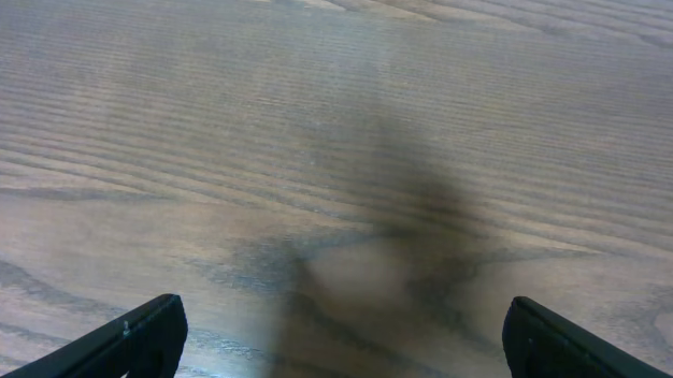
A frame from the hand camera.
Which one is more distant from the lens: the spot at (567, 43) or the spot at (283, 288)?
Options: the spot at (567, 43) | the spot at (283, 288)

the spot at (567, 43)

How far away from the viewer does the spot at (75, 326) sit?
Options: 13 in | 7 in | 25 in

7 in

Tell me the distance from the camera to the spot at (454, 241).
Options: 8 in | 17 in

8 in

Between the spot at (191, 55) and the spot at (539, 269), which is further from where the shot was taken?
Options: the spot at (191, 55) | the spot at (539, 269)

the spot at (191, 55)

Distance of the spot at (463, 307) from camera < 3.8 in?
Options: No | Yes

No

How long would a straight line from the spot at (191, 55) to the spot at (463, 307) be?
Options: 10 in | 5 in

10 in

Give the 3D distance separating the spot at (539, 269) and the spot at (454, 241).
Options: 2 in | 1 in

2 in

